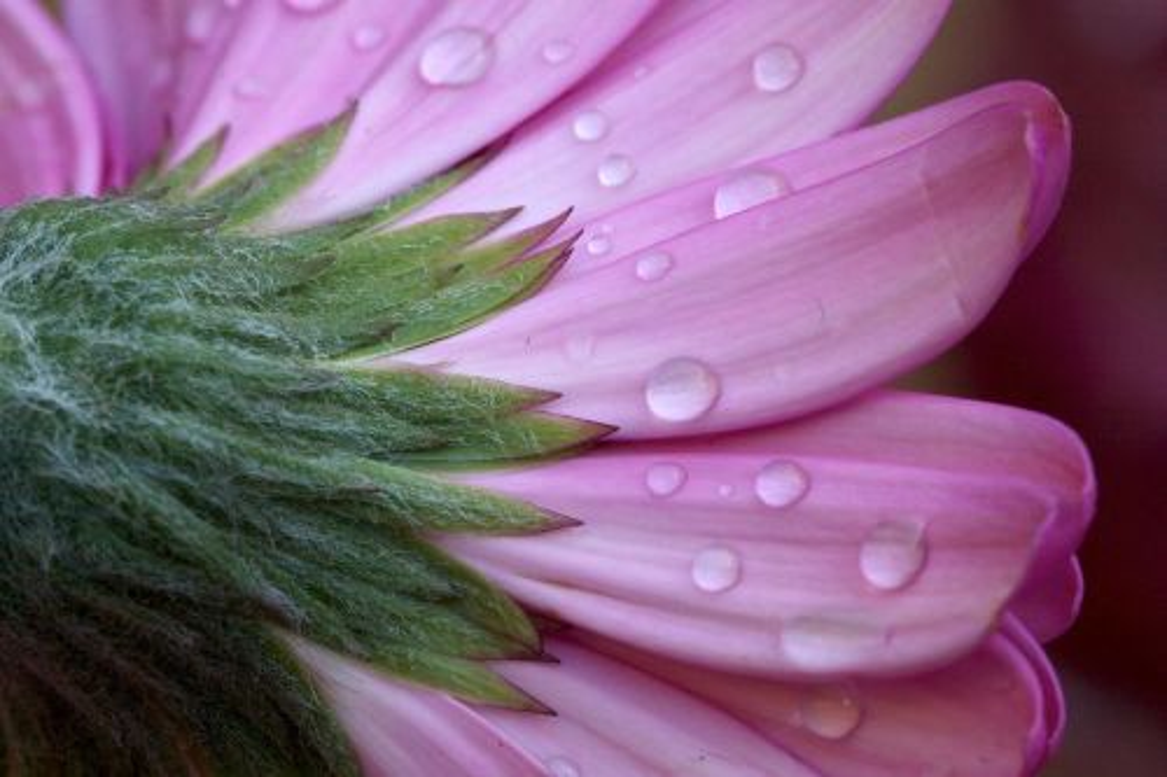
- grip width for the pink petal seen at x=787, y=292: 0.9 cm
